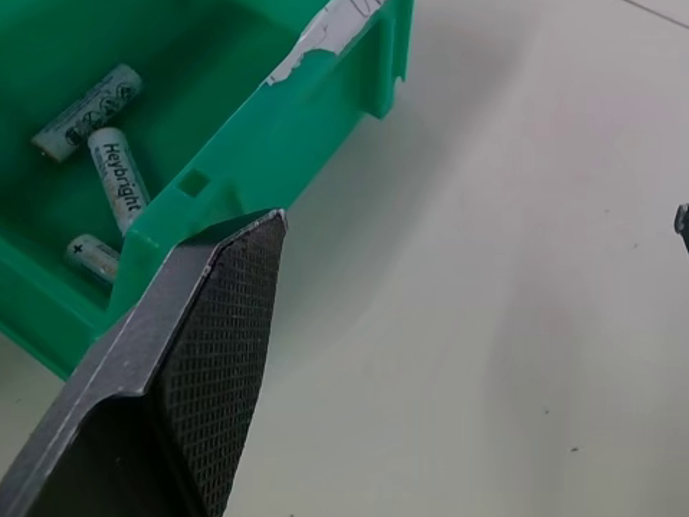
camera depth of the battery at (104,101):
9 in
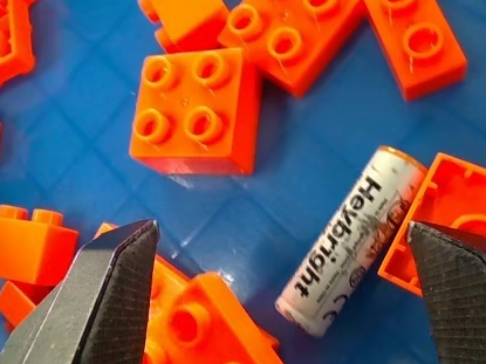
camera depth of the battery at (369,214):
5 in
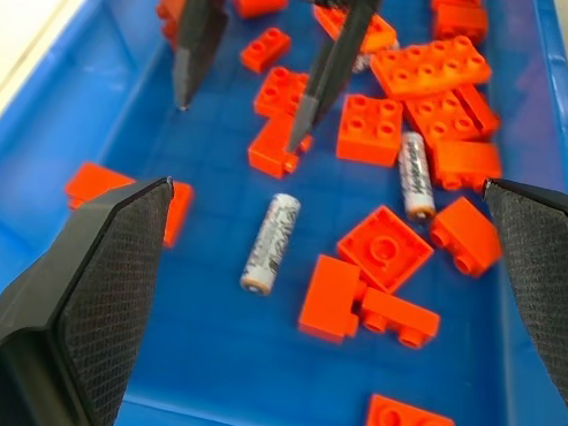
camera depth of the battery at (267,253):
8 in
